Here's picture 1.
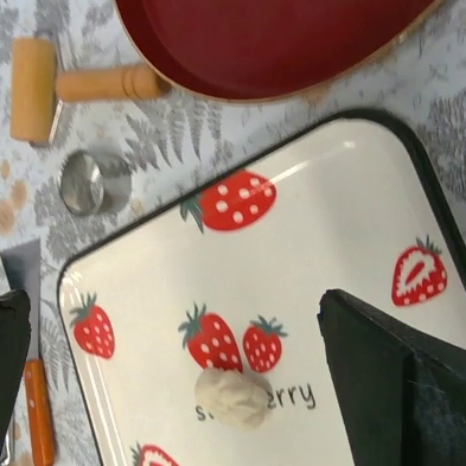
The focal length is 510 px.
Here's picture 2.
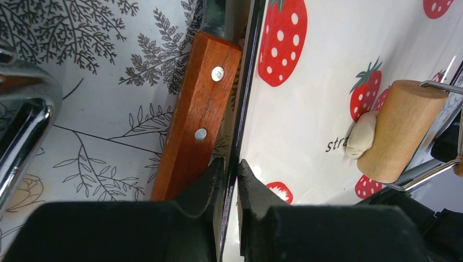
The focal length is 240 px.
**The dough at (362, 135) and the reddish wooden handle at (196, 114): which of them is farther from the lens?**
The dough

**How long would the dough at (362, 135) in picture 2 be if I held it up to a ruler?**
Around 0.05 metres

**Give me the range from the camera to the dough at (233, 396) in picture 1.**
Around 0.35 metres

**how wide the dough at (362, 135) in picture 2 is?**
Around 0.02 metres

